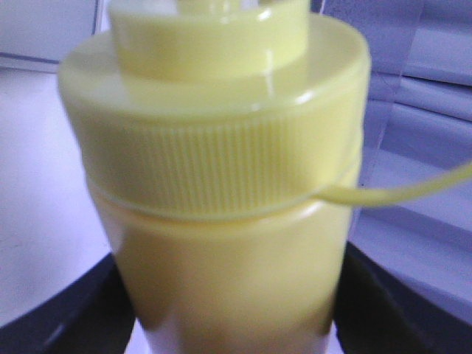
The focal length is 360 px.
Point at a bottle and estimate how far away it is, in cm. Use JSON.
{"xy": [215, 110], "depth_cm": 5.4}
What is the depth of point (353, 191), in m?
0.072
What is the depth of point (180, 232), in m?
0.064
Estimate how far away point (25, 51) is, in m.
0.161
